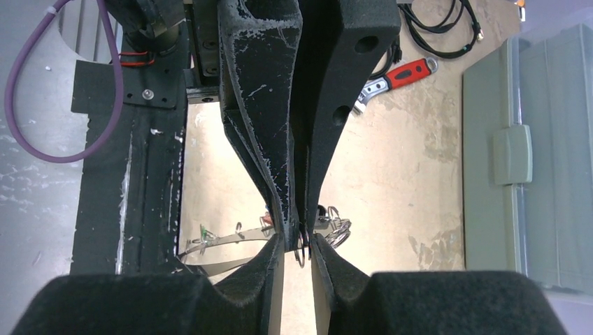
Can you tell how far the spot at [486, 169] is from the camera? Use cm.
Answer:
Approximately 52.0 cm.
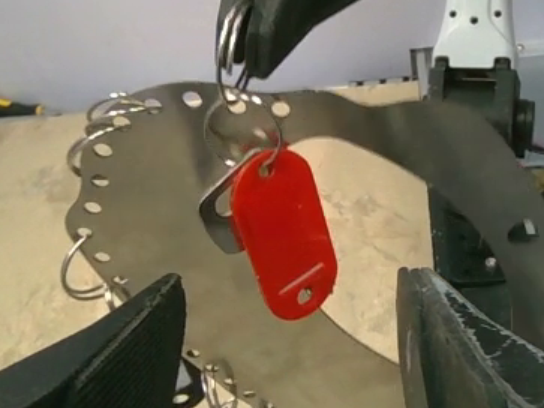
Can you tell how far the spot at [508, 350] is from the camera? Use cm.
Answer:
Approximately 10.0 cm.
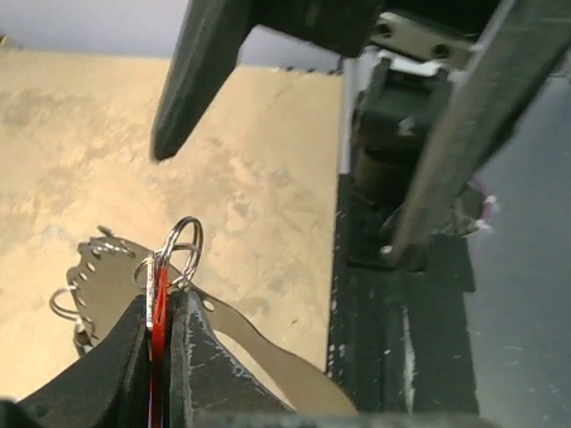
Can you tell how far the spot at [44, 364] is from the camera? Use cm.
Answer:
Approximately 42.8 cm.
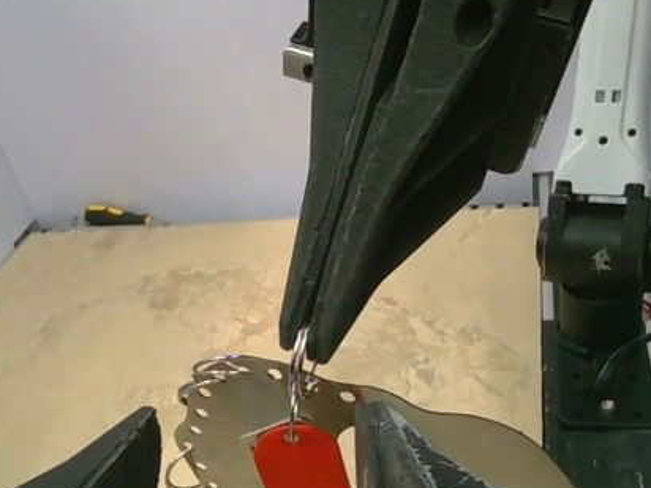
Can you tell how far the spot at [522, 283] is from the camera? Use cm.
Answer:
Approximately 67.2 cm.
